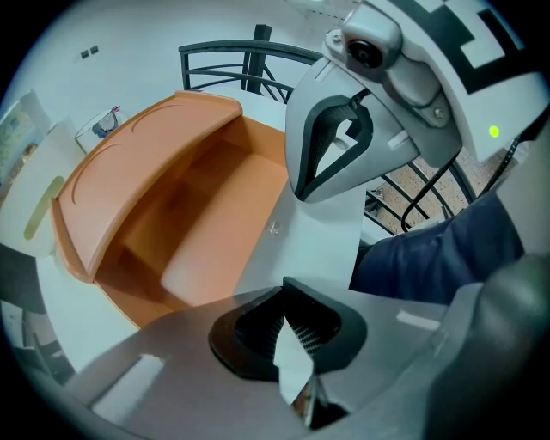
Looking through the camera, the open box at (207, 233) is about 13.1 centimetres away.
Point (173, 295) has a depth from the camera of 9.5 centimetres.
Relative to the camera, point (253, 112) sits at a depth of 30.8 centimetres.
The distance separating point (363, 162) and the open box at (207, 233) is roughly 15.6 centimetres.
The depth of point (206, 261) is 11.9 centimetres.
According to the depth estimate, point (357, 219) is 19.9 centimetres from the camera.
